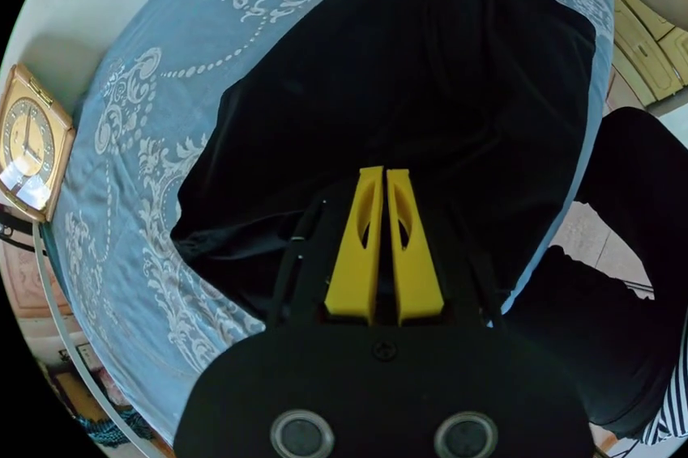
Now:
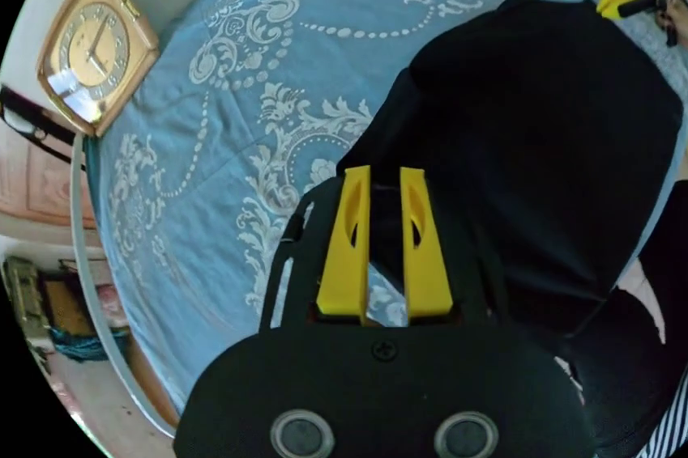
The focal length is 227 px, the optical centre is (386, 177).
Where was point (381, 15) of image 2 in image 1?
[220, 43]
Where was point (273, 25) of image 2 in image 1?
[143, 82]
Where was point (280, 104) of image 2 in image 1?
[150, 158]
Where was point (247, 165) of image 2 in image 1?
[138, 219]
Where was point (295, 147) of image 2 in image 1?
[163, 194]
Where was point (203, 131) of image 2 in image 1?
[110, 197]
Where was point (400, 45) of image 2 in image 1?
[234, 68]
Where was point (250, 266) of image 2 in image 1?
[162, 308]
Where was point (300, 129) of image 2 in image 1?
[164, 177]
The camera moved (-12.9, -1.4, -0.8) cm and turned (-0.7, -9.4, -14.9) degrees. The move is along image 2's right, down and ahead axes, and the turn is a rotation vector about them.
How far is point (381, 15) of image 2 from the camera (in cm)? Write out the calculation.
In image 1: (220, 43)
Lens distortion: too large to triangulate
Estimated depth ≈ 26.8 cm
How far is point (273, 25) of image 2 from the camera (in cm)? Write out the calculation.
In image 1: (143, 82)
Lens distortion: too large to triangulate
Estimated depth ≈ 28.5 cm
